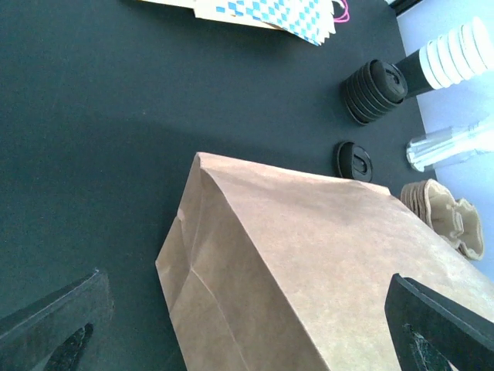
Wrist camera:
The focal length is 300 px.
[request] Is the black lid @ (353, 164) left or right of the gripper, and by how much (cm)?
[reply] 15.6 cm right or so.
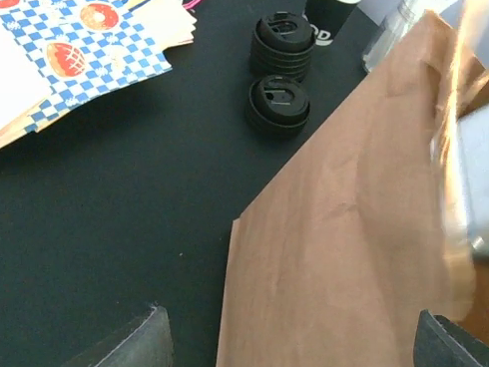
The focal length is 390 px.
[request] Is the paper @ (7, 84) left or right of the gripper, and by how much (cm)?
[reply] 28.4 cm left or so.
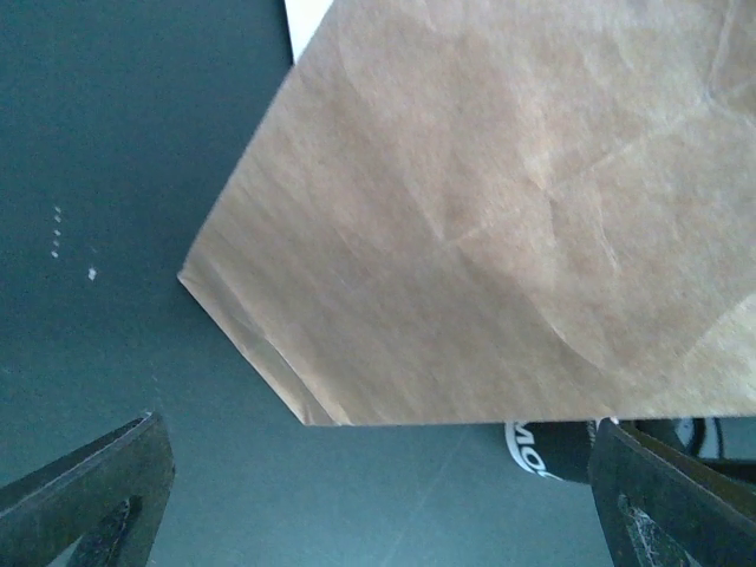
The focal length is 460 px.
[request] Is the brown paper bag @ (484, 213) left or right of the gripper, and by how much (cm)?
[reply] 2.5 cm right or so.
